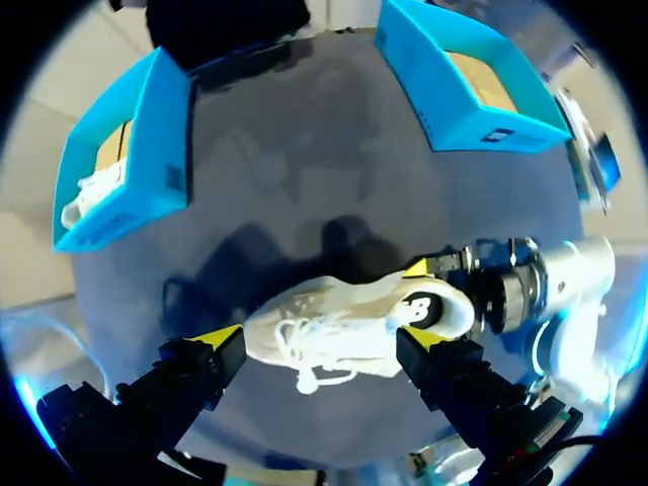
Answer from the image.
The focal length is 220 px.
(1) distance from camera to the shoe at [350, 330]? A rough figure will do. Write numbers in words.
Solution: twenty centimetres
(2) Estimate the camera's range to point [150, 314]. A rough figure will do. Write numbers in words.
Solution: thirty centimetres
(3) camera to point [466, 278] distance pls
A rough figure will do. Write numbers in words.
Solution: twenty-three centimetres
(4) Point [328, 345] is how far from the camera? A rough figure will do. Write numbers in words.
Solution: twenty centimetres
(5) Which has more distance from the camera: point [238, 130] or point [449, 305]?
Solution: point [238, 130]
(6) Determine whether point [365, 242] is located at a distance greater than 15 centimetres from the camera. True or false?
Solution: true
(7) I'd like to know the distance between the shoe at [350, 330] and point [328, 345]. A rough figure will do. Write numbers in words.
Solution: three centimetres
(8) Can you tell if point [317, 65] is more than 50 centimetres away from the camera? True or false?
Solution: false
